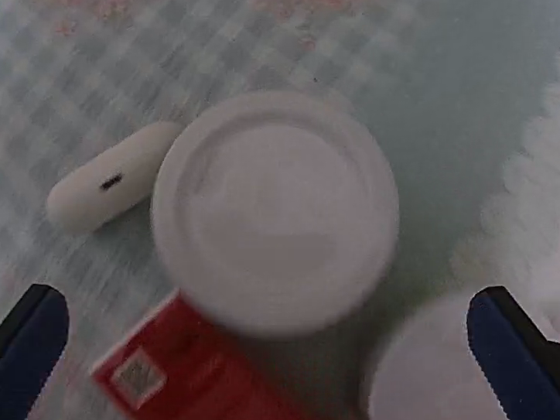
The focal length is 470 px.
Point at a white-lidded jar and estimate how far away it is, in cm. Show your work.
Position in the image: (275, 225)
Edge pixels: (172, 146), (379, 281)
Apparent size = sqrt((379 - 172)**2 + (281 - 146)**2) = 247 px
Actual size ~ 6.7 cm
Depth = focal length * actual size / apparent size = 470 * 6.7 / 247 = 12.7 cm
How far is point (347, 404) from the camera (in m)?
0.150
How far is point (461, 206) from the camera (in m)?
0.168
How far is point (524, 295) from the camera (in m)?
0.157
